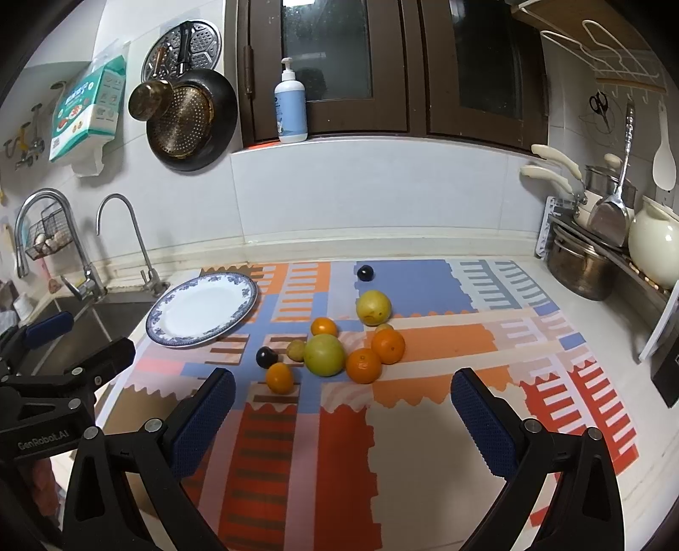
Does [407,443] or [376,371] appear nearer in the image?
[407,443]

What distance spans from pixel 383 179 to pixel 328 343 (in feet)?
1.162

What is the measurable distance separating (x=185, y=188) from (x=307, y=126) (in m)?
0.301

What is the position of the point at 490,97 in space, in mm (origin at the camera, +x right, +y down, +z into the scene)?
(345, -457, 414)

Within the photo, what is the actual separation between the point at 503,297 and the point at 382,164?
13.38 inches

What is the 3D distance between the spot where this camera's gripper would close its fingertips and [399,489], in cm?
15.6

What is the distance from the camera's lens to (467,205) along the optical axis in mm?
505

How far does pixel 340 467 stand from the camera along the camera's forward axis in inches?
7.98

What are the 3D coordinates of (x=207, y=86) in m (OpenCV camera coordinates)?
(-0.251, -0.380, 0.321)

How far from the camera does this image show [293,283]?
0.479 m

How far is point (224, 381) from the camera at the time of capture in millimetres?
95

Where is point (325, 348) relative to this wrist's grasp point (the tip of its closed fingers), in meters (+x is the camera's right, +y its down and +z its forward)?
(-0.021, 0.027, 0.157)

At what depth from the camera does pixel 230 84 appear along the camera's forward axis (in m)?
0.346

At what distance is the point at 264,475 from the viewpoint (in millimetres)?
193

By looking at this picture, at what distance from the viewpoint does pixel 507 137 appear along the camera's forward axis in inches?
18.18

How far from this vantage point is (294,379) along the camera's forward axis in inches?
11.60

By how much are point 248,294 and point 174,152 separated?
34.0 cm

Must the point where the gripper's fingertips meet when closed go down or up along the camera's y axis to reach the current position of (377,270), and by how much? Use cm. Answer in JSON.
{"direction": "up", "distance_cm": 7.7}

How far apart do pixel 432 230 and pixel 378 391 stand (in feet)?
1.285

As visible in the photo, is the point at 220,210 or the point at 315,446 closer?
the point at 315,446

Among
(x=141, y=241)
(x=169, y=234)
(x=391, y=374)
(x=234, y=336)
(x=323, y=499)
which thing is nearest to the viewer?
(x=323, y=499)

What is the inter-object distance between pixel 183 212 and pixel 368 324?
1.595ft

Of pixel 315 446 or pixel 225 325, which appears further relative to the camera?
pixel 225 325

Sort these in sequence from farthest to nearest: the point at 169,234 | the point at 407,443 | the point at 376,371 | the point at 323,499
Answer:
1. the point at 169,234
2. the point at 376,371
3. the point at 407,443
4. the point at 323,499

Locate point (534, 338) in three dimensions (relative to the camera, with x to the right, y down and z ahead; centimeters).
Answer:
(29.1, 7.1, 31.7)

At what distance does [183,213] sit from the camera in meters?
0.506

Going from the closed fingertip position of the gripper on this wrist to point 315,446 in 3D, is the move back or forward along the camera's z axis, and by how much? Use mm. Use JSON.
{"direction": "forward", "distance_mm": 93}
